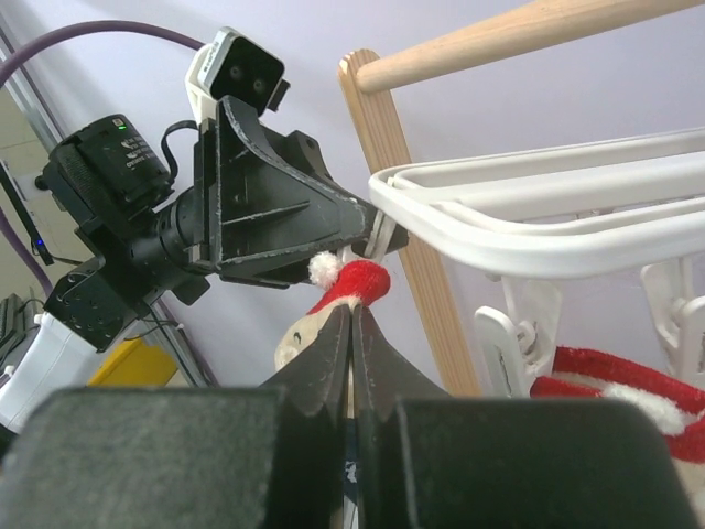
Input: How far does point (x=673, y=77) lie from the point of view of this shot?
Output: 453 millimeters.
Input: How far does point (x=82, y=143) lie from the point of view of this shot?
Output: 249 millimeters.
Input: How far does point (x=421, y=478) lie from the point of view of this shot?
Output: 30 millimeters.
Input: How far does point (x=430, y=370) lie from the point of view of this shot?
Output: 695 millimeters.
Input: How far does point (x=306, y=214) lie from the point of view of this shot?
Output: 187 millimeters.
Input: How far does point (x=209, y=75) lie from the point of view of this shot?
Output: 238 millimeters.
